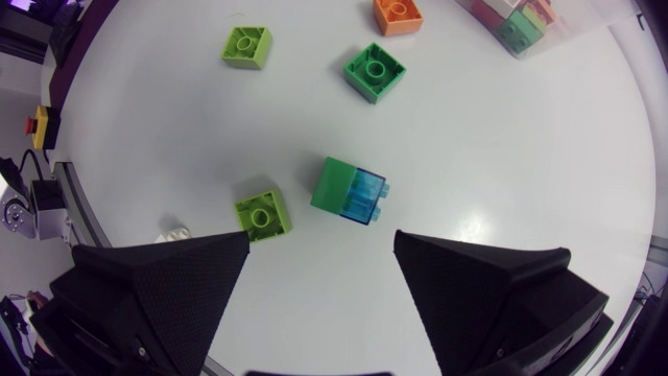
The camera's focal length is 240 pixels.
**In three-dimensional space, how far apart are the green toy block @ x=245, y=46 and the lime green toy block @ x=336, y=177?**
About 13.3 centimetres, straight-line.

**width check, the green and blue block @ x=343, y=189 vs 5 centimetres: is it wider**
No.

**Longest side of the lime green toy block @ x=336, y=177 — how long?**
Probably 3.0 centimetres.

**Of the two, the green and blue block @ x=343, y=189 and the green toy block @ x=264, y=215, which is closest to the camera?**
That's the green and blue block.

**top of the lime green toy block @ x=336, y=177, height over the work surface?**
Its top is 3.1 centimetres up.

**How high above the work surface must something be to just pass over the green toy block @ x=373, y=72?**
It reaches 2.3 centimetres.

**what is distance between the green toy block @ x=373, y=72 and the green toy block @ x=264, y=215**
Roughly 13.0 centimetres.

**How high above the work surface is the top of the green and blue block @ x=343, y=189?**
Its top is 3.1 centimetres up.

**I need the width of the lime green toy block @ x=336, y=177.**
1.9 centimetres or so.

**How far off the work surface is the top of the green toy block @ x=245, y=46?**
It reaches 2.2 centimetres.

